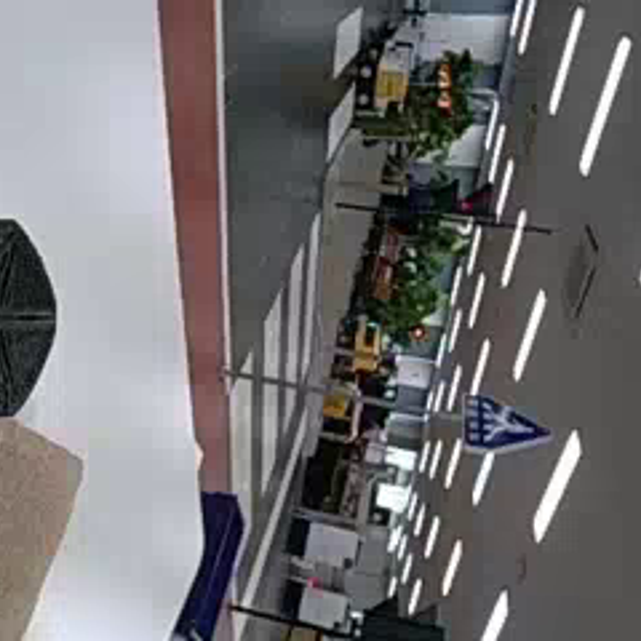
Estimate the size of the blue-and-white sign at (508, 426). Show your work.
Actual size ≈ 46.0 cm
Edge pixels: (465, 422), (548, 430)
Size in the image = √((548 - 465)² + (430 - 422)²) = 83 px
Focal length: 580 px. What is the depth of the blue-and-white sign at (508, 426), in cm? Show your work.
Depth = focal length · actual size / size in the image = 580 · 46.0 / 83 = 321.4 cm
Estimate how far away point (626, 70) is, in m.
4.901
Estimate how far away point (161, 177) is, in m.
0.561
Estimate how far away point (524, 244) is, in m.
7.221
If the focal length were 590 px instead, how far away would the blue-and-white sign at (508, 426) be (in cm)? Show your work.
Depth = focal length · actual size / size in the image = 590 · 46.0 / 83 = 327.0 cm
